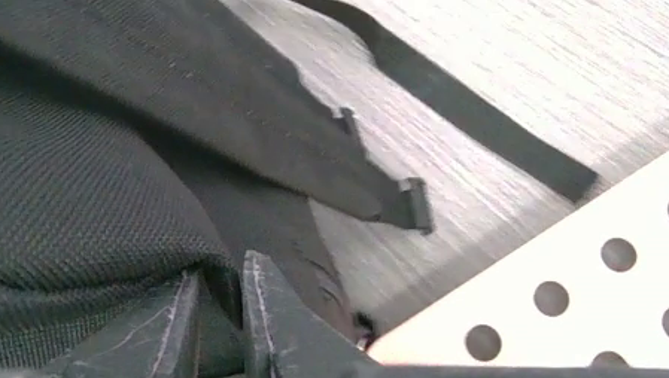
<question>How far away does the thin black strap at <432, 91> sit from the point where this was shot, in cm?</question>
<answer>About 45.1 centimetres from the camera.</answer>
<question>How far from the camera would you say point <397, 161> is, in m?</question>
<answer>The camera is 0.435 metres from point <397, 161>.</answer>
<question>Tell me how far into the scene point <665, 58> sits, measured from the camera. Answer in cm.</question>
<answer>Roughly 45.6 centimetres.</answer>
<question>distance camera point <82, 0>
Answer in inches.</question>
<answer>Point <82, 0> sits about 5.8 inches away.</answer>
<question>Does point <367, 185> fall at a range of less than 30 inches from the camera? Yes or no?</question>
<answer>yes</answer>
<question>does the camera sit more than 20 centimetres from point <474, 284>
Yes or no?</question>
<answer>yes</answer>
